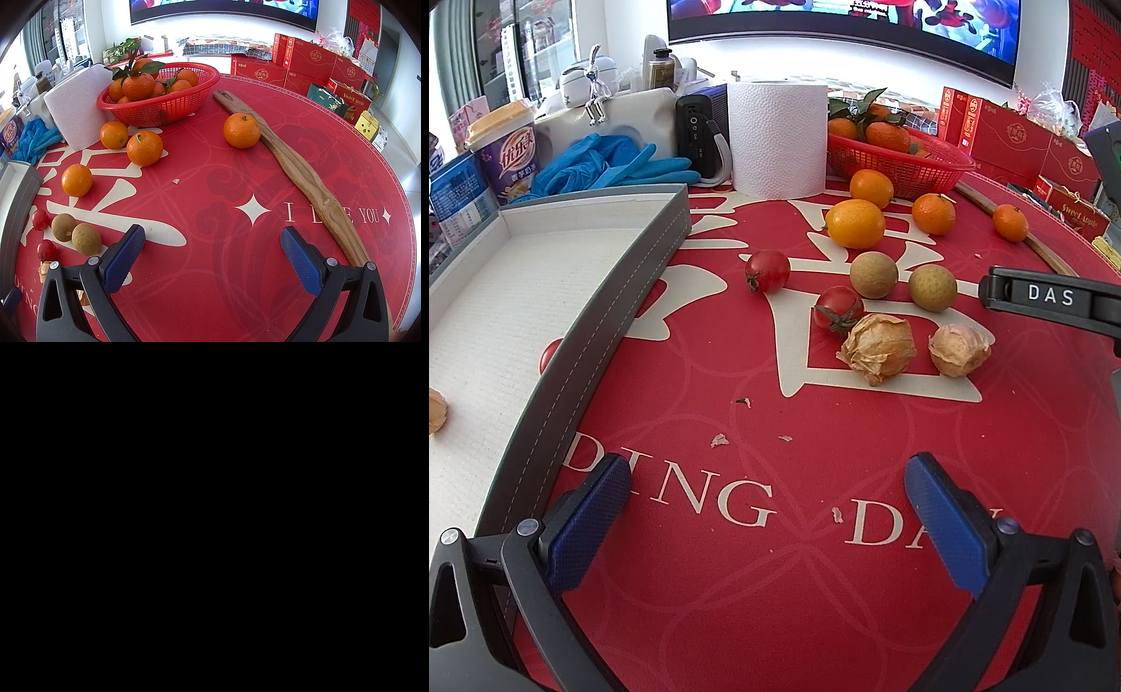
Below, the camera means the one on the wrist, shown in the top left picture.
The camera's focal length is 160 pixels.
How wide should I open the fingers to get around the lone orange at 241,130? Answer in a sentence.
The true width of the lone orange at 241,130 is 37 mm.
Let me know the depth of the wooden stick at 297,168. Answer in a sentence.
The image puts the wooden stick at 297,168 at a depth of 141 mm.
What's the spatial distance between the lone orange at 241,130 and the wooden stick at 297,168? Answer in a sentence.
The Euclidean distance from the lone orange at 241,130 to the wooden stick at 297,168 measures 65 mm.
